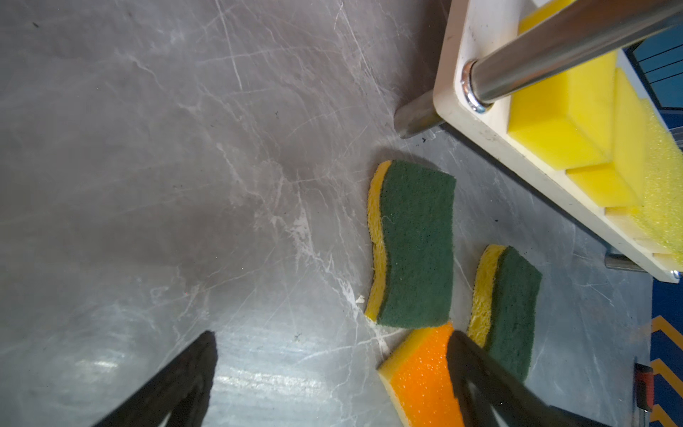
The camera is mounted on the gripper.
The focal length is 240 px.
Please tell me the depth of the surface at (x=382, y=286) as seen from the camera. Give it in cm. The camera is 17.1 cm from the surface at (x=382, y=286).
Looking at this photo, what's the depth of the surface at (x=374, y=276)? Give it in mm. Depth: 183 mm.
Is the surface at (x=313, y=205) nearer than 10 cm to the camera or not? No
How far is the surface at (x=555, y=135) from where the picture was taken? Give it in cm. Its depth is about 15.0 cm.
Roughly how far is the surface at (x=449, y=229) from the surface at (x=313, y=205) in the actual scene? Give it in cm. 11.1 cm
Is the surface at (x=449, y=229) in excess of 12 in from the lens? No
